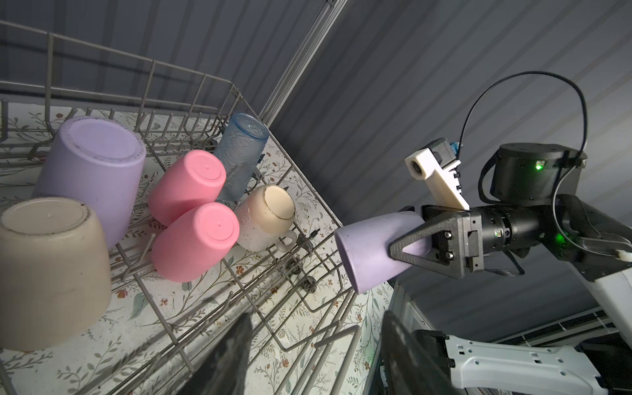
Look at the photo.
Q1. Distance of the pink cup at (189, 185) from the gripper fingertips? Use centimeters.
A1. 26.5

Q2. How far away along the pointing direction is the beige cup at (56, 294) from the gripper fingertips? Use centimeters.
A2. 6.6

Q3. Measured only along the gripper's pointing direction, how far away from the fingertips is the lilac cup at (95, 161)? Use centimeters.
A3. 12.5

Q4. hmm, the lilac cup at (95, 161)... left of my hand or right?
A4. left

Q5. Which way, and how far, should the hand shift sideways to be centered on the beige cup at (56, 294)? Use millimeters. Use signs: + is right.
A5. -205

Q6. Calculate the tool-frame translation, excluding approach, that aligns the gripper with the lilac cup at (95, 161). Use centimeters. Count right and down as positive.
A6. (-18.8, -2.9)

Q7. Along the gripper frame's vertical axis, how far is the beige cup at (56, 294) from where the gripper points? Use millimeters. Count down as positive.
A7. 55

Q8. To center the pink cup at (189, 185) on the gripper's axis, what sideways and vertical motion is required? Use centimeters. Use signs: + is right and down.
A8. (-16.3, 2.9)

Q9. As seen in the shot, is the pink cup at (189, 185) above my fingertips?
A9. yes

